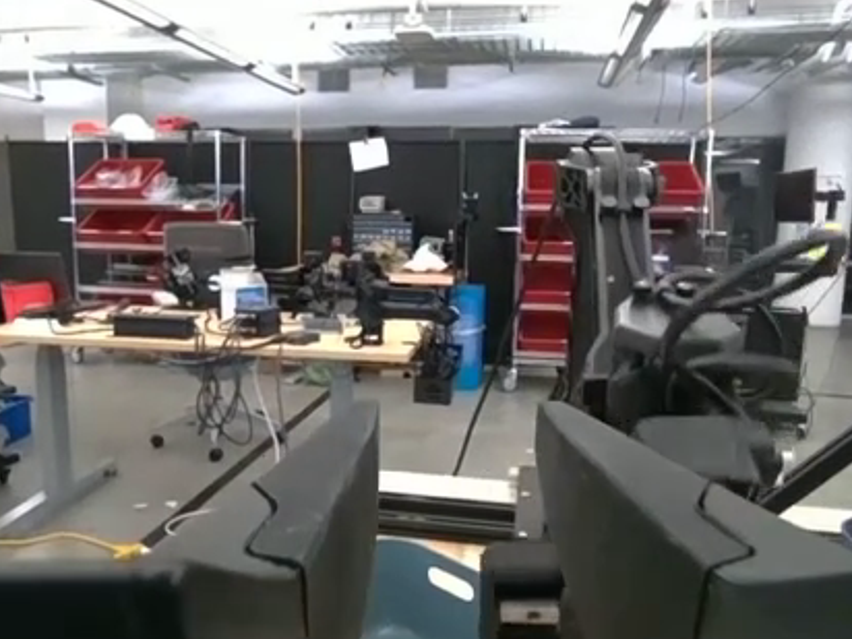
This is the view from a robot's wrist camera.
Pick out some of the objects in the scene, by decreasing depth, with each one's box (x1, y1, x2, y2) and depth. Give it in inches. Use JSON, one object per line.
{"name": "metal shelving rack", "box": [68, 130, 248, 298], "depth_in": 198.4}
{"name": "red plastic bin", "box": [77, 209, 155, 244], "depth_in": 193.9}
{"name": "red plastic bin", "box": [77, 159, 163, 199], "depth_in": 190.5}
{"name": "black computer monitor", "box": [773, 170, 817, 223], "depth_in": 147.7}
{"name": "red plastic bin", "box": [0, 281, 56, 323], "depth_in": 97.3}

